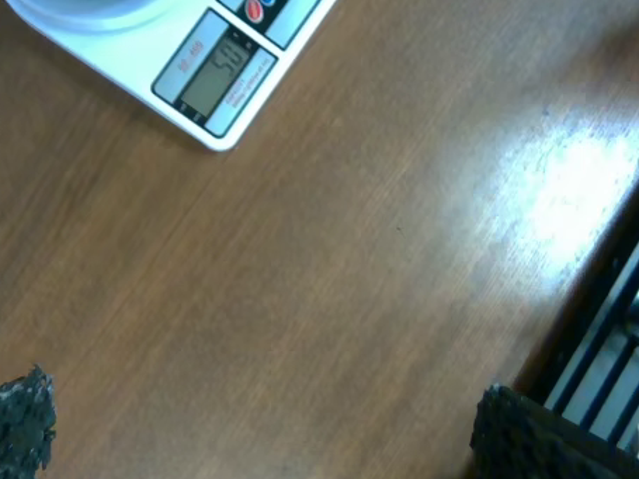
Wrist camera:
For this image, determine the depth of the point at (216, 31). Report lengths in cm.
29.0 centimetres.
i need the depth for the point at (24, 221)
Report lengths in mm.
278 millimetres.
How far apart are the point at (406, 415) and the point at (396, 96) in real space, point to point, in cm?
21.7 centimetres.
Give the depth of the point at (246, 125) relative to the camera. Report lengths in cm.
29.3 centimetres.
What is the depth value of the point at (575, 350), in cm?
31.3 centimetres.
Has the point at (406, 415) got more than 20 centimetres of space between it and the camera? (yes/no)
Yes.
